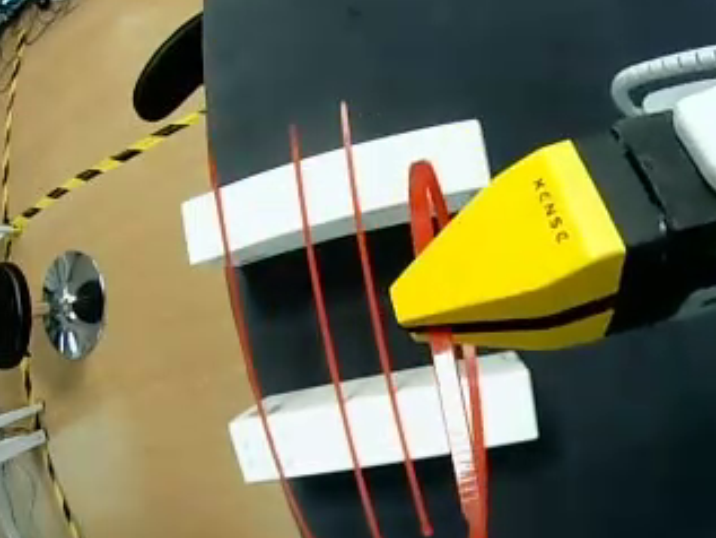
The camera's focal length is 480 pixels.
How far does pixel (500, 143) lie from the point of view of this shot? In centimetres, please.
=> 49.1 centimetres.
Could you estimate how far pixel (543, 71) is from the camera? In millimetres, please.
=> 484 millimetres.
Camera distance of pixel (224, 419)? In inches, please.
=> 54.8 inches.
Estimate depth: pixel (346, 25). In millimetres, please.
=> 535 millimetres.
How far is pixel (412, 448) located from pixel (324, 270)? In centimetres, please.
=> 22.2 centimetres.
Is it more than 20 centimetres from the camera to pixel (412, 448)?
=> Yes.
